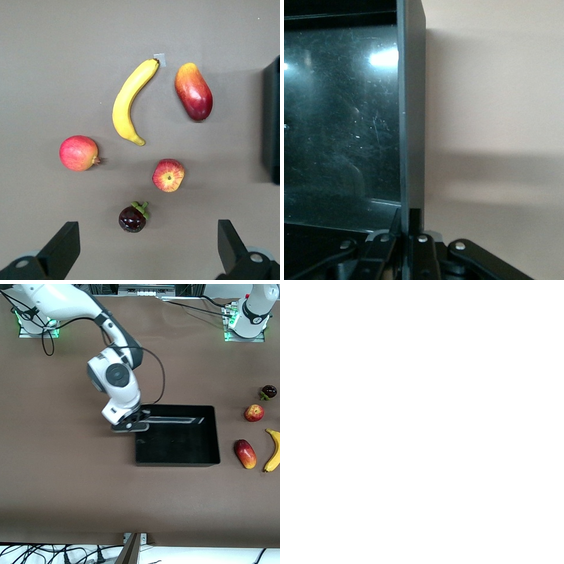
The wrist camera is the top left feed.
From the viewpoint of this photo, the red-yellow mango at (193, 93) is 47 cm away.
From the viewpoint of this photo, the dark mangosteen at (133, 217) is 51 cm away.
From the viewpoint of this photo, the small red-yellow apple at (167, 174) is 49 cm away.
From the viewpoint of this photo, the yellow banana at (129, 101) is 49 cm away.
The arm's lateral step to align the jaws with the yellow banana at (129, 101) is 6 cm to the left.
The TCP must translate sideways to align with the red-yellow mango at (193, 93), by 7 cm to the right.
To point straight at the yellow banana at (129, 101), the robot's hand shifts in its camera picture up.
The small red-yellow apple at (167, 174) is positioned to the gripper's right.
